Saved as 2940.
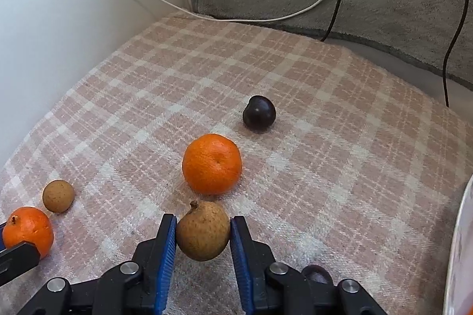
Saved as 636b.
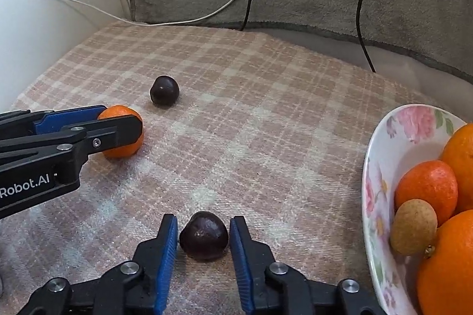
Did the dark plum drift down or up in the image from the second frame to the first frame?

up

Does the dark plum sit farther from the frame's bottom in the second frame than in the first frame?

no

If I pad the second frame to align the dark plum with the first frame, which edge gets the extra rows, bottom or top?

bottom

